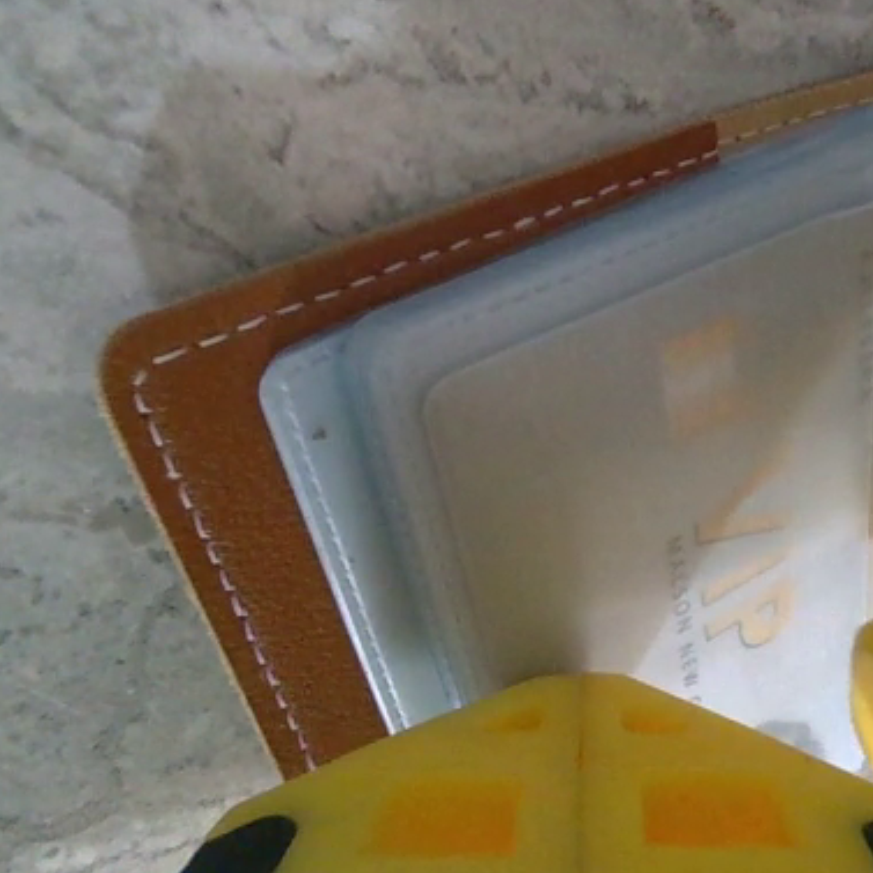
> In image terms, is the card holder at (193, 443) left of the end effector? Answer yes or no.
yes
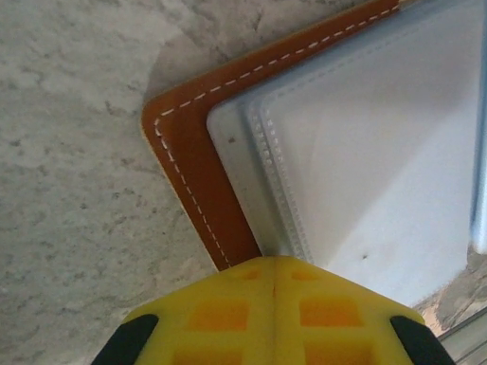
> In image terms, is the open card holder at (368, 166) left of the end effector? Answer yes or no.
no
